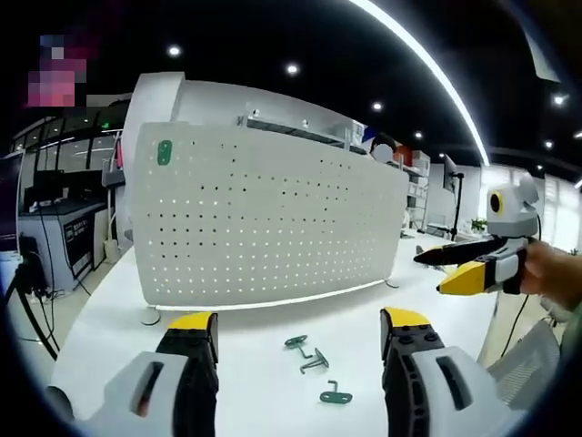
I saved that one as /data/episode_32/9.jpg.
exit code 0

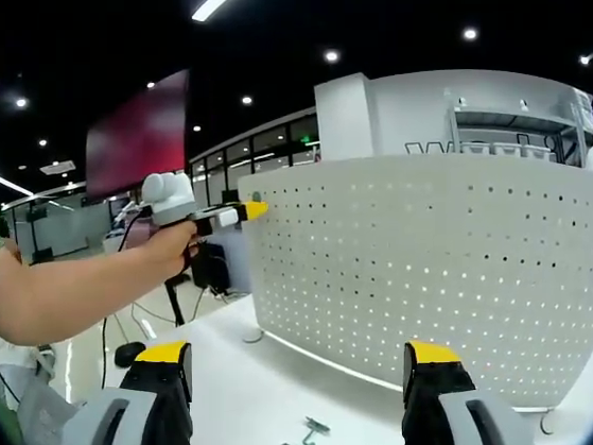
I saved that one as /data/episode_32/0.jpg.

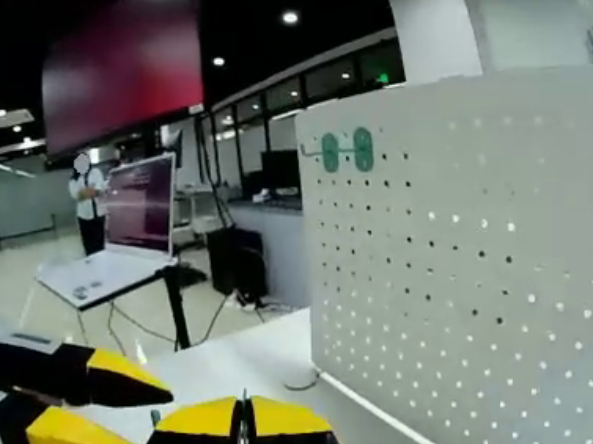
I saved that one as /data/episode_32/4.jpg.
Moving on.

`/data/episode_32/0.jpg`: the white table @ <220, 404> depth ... 0.27 m.
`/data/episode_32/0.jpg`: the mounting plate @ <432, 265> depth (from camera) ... 0.24 m.
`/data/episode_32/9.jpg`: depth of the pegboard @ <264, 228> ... 0.37 m.
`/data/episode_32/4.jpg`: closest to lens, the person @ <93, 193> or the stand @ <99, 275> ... The stand.
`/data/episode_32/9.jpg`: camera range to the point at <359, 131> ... 2.79 m.
